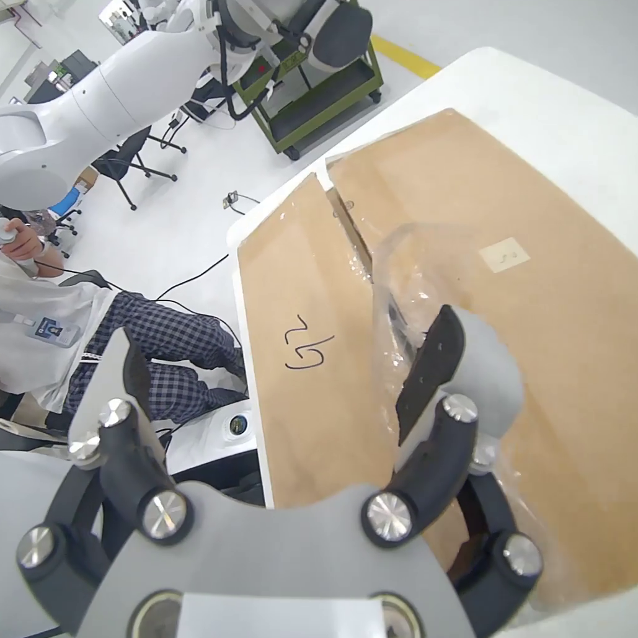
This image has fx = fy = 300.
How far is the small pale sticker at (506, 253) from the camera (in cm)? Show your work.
Actual span ≈ 2.1 cm
Edge pixels: (486, 262), (521, 247)
Span in pixels = √((521 - 486)² + (262 - 247)²) = 38 px
Depth = focal length · actual span / span in pixels = 300 · 2.1 / 38 = 16.6 cm
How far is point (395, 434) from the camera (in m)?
0.16
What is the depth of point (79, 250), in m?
2.93
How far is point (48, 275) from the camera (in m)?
0.80
